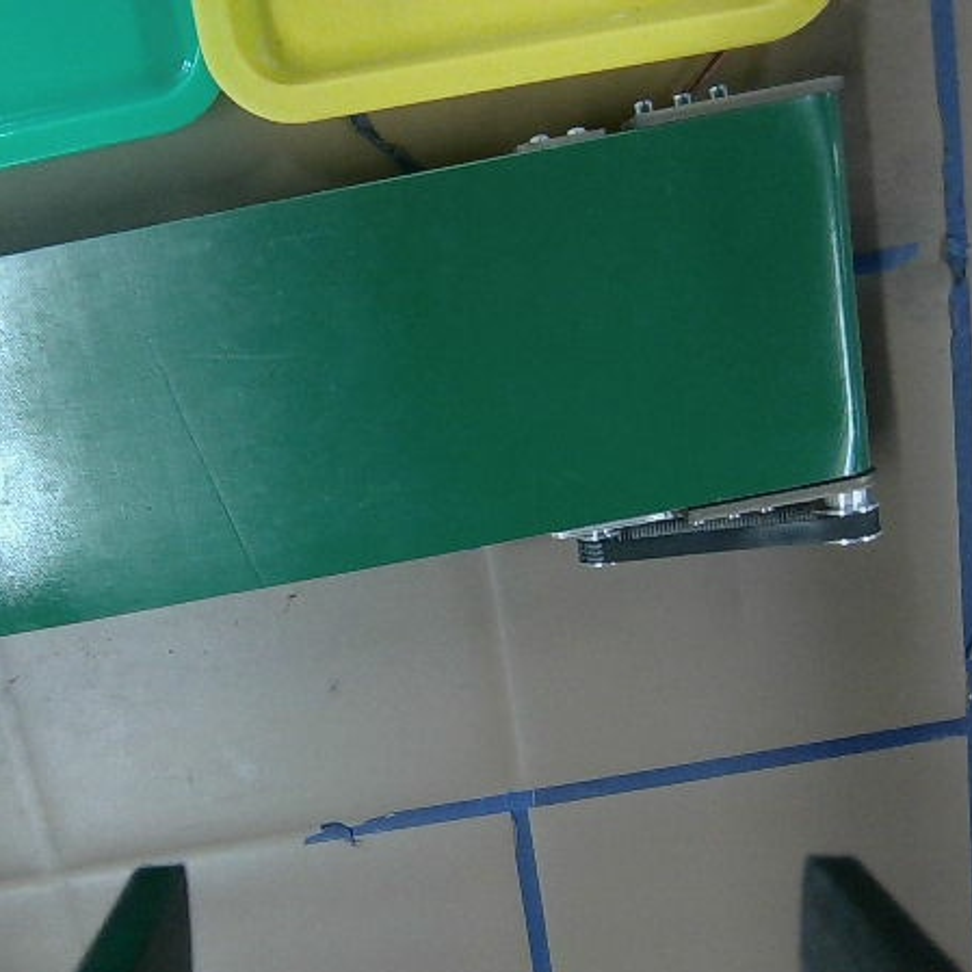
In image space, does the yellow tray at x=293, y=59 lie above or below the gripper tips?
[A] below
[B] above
B
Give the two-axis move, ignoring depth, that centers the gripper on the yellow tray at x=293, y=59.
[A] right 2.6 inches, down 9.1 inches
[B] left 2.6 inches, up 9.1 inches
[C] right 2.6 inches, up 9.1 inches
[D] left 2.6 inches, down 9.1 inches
B
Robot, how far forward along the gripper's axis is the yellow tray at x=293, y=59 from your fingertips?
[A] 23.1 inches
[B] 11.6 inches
B
